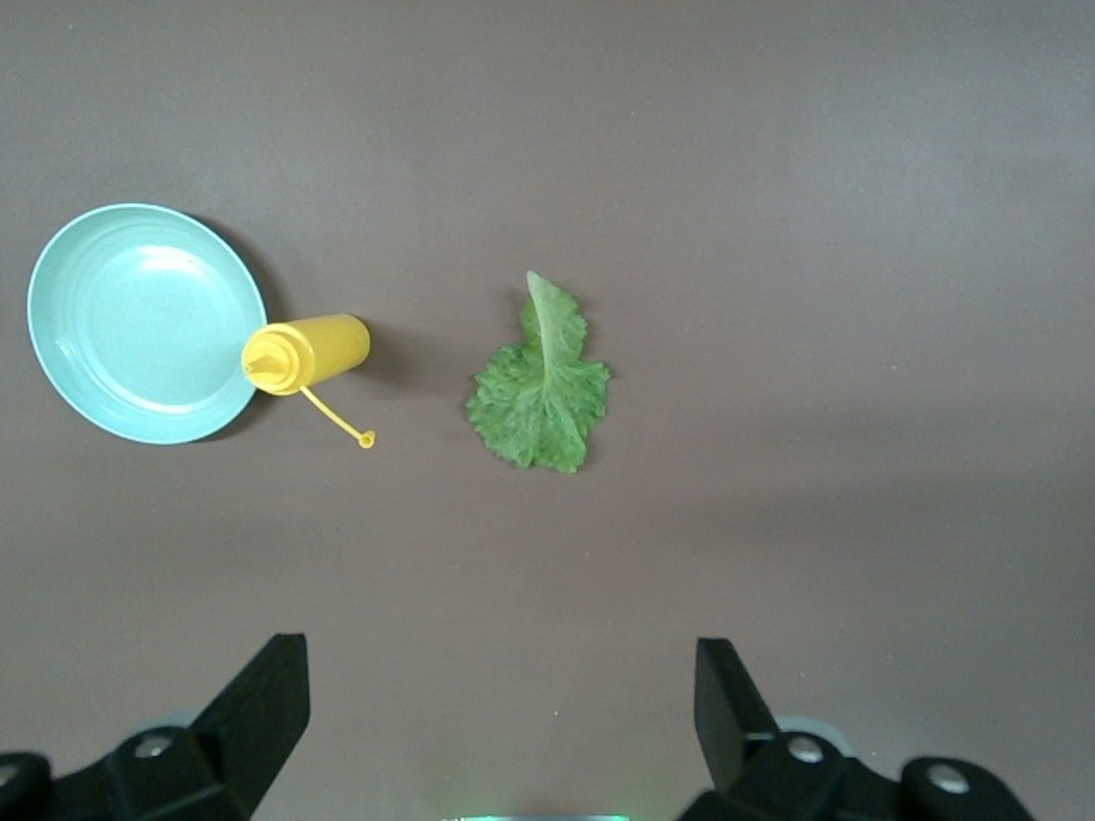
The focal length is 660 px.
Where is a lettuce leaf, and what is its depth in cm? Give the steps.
Pixel: (538, 402)
Endpoints: (509, 460), (581, 315)
Apparent span = √((581 - 509)² + (460 - 315)²) = 162 px
Real span ≈ 14.1 cm
Distance from the camera = focal length × real span / apparent span = 660 × 14.1 / 162 = 57.4 cm
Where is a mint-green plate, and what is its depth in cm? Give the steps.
Pixel: (146, 308)
Endpoints: (126, 436), (161, 207)
Apparent span = √((161 - 126)² + (436 - 207)²) = 232 px
Real span ≈ 19.8 cm
Distance from the camera = focal length × real span / apparent span = 660 × 19.8 / 232 = 56.3 cm
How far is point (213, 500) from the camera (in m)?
0.603
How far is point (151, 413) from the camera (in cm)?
57.6
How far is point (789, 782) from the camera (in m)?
0.097
